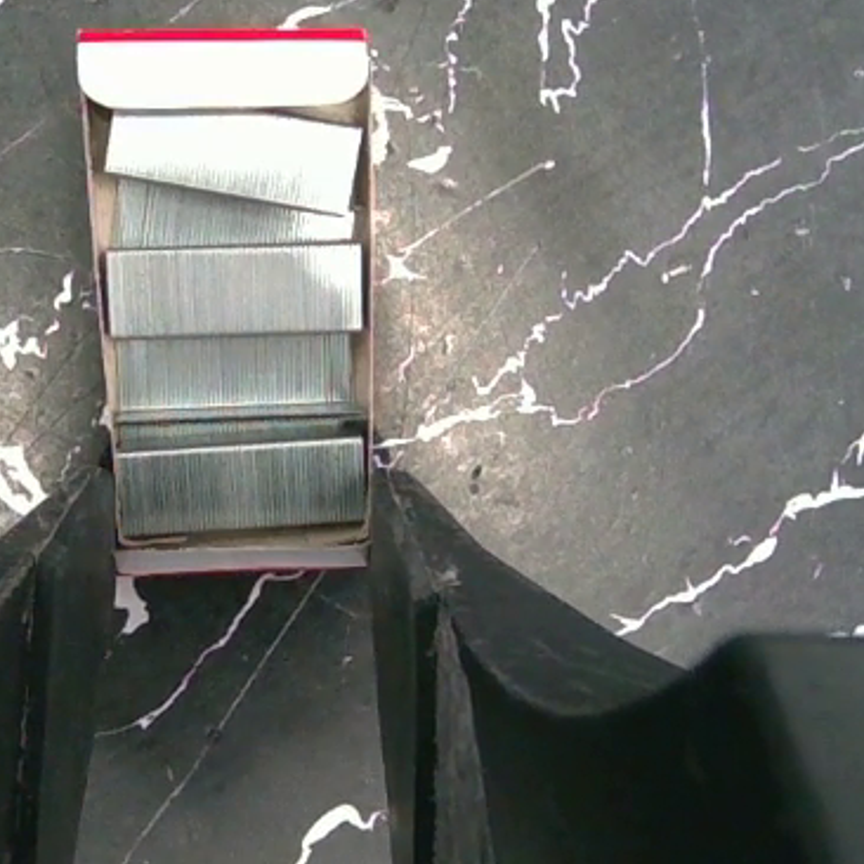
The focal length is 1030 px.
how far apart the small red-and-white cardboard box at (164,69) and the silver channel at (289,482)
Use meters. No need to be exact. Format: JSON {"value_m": 0.06}
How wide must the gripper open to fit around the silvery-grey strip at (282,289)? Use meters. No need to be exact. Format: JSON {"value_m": 0.01}
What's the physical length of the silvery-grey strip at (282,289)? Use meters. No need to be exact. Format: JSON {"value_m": 0.03}
